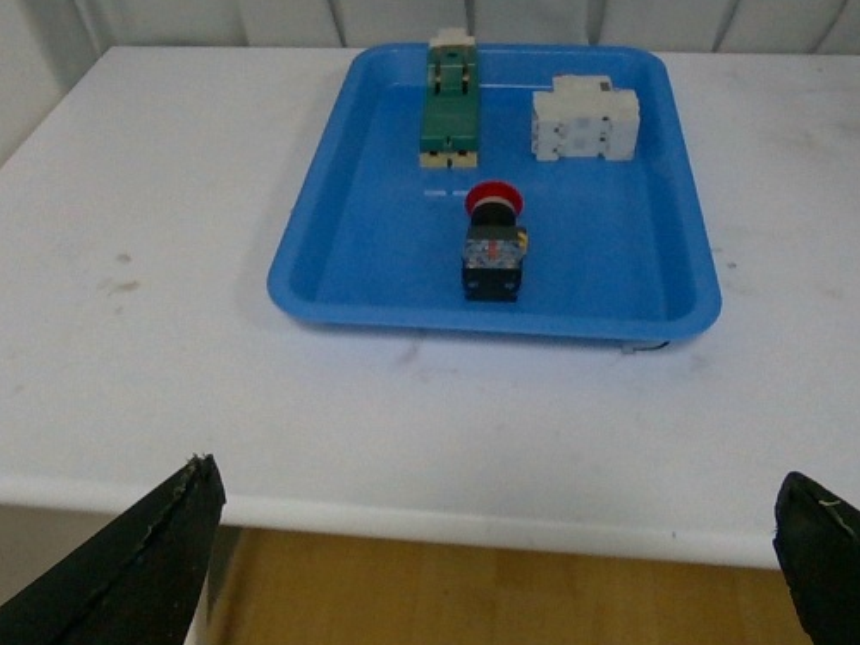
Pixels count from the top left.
which nearer the button vs the white block seen at x=585, y=124 = The button.
the white block seen at x=585, y=124 width across = 7.7 cm.
the green-topped block seen at x=453, y=105 distance from lens = 52.9 cm.
